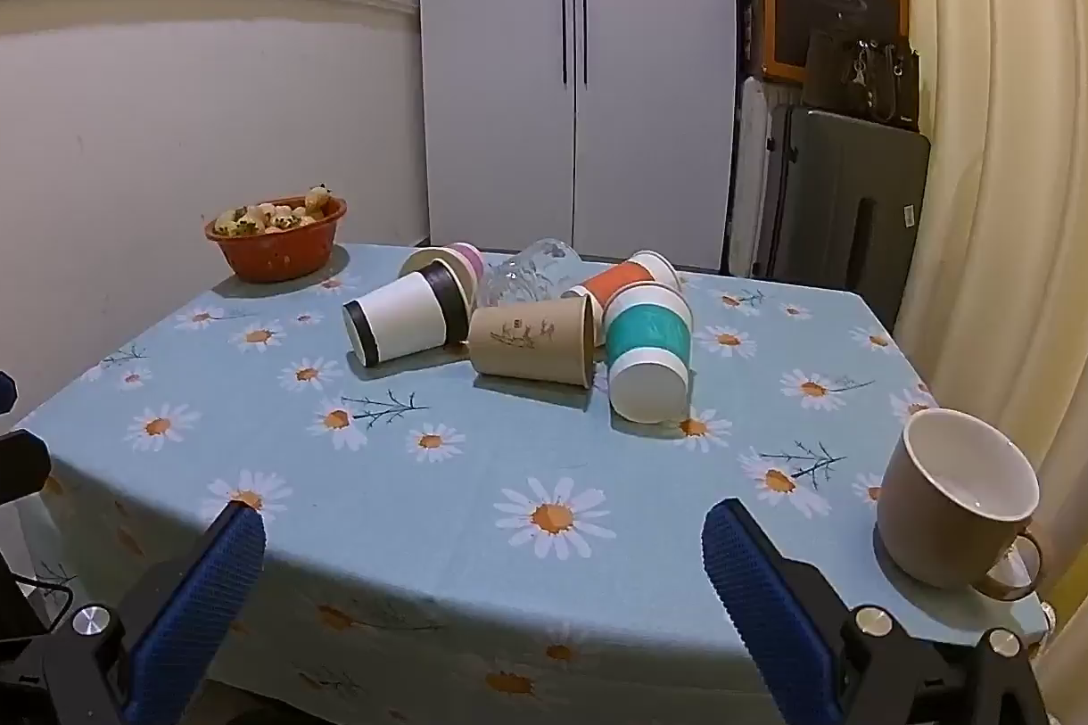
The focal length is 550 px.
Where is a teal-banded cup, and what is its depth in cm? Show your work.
Location: (647, 317)
Opposite edges: (606, 352), (689, 352)
Size in pixels = 689 - 606 = 83 px
Real size ≈ 5.8 cm
Distance = focal length * real size / size in pixels = 550 * 5.8 / 83 = 38.4 cm
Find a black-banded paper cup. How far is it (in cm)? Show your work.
Location: (424, 309)
Opposite edges: (347, 329), (466, 296)
Size in pixels = sqrt((466 - 347)^2 + (329 - 296)^2) = 123 px
Real size ≈ 9.9 cm
Distance = focal length * real size / size in pixels = 550 * 9.9 / 123 = 44.3 cm
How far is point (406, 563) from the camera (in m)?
0.27
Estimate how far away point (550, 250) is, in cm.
49.7
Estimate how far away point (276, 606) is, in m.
0.30
